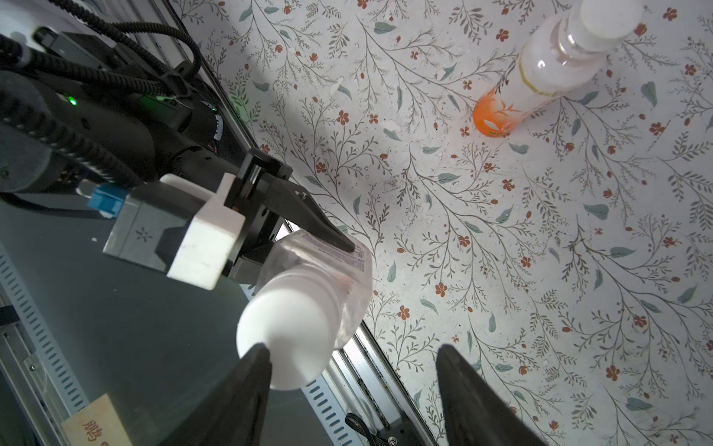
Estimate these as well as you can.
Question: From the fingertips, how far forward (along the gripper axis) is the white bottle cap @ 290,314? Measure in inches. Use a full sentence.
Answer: The fingertips would draw even with the white bottle cap @ 290,314 after a forward move of 0.3 in.

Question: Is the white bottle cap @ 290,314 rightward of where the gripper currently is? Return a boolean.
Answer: False

